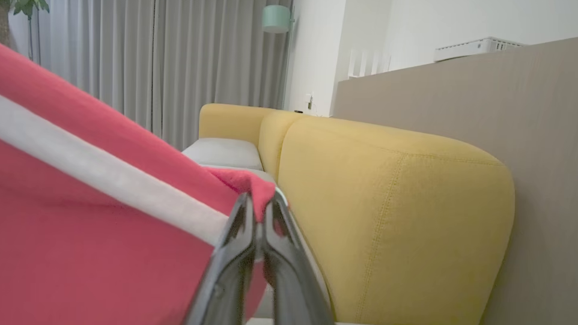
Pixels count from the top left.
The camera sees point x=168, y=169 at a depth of 11.9 cm.
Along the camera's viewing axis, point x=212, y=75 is 356.5 cm out.
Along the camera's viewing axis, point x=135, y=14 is 326.9 cm out.
